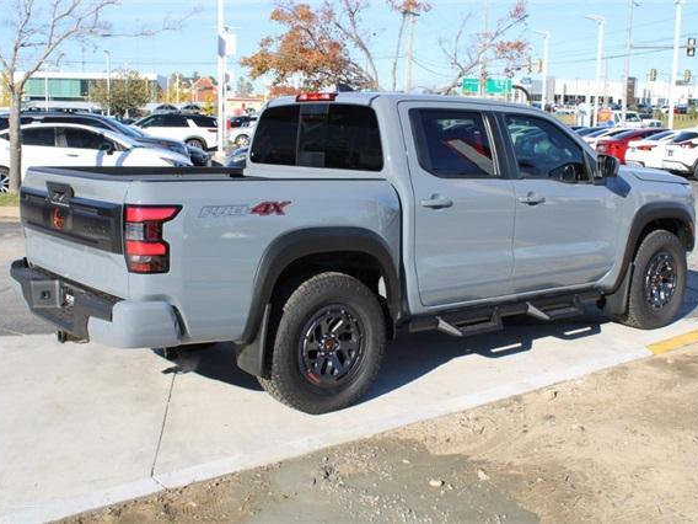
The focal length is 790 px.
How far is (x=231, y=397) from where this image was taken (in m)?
5.08

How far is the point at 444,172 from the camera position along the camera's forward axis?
16.8ft

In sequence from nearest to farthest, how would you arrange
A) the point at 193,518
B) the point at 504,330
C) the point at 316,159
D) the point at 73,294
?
the point at 193,518, the point at 73,294, the point at 316,159, the point at 504,330

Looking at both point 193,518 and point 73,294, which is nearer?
point 193,518

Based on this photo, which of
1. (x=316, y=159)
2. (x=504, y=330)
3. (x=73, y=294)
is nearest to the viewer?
(x=73, y=294)

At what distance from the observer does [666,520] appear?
11.9 ft

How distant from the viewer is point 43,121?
57.2 feet

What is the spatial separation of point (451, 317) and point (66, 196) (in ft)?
8.30

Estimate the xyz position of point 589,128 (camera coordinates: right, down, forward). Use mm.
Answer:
(12283, -6817, 40005)

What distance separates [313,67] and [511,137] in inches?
757

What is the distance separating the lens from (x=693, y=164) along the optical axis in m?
24.2

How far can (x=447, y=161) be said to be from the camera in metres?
5.21

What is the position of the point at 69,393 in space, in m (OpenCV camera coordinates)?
(-1.80, 0.84, 5.08)

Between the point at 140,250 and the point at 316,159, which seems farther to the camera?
the point at 316,159

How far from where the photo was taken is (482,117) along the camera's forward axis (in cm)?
550

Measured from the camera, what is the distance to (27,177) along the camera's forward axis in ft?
16.7

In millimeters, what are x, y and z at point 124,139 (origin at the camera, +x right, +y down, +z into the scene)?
(-4750, -2590, 16702)

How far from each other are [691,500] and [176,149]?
18132 millimetres

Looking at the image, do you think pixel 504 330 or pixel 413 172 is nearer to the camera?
pixel 413 172

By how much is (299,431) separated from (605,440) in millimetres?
1763

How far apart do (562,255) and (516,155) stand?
2.80ft

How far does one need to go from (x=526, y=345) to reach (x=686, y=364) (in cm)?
121

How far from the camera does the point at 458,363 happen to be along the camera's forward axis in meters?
5.91
